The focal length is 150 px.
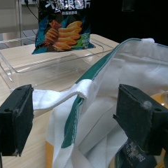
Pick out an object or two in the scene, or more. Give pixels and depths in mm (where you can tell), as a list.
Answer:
- clear plastic tray (20,66)
- chips bag (63,27): 360 mm

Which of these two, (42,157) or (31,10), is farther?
(31,10)

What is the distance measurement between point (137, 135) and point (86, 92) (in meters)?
0.061

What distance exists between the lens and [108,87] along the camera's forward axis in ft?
0.923

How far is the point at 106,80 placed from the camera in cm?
27.2

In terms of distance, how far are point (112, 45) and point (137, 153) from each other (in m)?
0.528

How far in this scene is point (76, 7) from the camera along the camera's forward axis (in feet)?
1.160

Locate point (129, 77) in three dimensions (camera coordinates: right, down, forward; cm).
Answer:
(7.9, -1.2, 28.5)

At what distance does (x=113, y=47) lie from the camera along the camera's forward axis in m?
0.628

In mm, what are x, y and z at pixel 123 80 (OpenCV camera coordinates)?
(70, -7, 285)

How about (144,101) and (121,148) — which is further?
(121,148)

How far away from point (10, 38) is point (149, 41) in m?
1.831

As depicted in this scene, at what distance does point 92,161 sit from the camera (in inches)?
8.63

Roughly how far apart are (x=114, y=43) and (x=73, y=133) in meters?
0.598

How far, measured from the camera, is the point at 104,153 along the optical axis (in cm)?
23.2

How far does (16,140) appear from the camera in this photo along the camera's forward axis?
0.066 metres

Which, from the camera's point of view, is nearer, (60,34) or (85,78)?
(85,78)

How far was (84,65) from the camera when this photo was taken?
1.475ft
